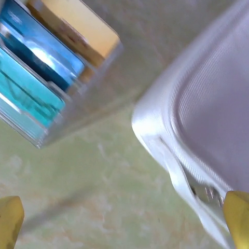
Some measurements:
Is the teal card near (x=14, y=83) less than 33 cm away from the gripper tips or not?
yep

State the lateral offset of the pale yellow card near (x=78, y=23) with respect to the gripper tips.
3.8 cm to the left

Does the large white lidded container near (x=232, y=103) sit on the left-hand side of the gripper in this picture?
nope

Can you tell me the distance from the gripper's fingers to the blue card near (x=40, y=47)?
15.1 cm

